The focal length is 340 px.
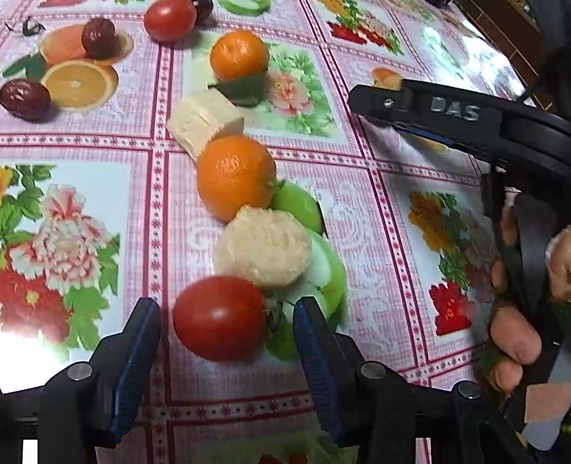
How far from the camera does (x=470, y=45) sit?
0.39 meters

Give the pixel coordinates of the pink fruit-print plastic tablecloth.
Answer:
[155,386]

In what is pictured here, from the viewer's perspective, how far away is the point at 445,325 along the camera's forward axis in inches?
6.63

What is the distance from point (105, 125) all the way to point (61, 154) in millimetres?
27

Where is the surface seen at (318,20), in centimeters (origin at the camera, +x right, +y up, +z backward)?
(3.7, 18.8, -26.4)

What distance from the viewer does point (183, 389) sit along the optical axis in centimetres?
11.3

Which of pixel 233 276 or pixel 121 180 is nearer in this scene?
pixel 233 276

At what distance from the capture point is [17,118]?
0.419 feet

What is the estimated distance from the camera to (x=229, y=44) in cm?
16.6

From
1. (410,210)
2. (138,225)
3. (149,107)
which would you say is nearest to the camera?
(138,225)

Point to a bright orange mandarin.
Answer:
[236, 177]

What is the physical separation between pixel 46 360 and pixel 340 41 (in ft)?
0.98

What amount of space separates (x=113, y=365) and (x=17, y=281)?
6.8 cm

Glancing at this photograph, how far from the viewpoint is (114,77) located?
0.16m

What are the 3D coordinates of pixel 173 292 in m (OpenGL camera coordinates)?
(-0.043, -0.024, -0.127)

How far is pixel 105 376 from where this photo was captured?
71 mm

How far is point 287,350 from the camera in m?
0.13

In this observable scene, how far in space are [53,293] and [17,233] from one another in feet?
0.10

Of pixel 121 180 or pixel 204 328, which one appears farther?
pixel 121 180
